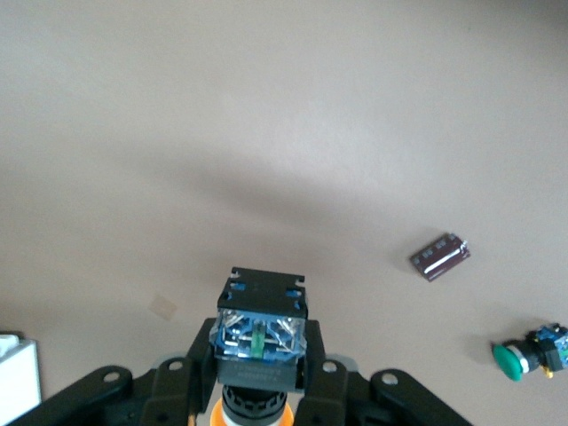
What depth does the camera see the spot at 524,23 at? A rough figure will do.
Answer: 34 centimetres.
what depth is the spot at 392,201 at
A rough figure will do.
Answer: 37 centimetres.
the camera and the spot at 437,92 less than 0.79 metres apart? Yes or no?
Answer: Yes.
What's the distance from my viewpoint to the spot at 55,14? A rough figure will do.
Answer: 36 centimetres.
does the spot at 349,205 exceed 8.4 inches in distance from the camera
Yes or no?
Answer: Yes.
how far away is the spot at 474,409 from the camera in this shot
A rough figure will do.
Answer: 40 centimetres.
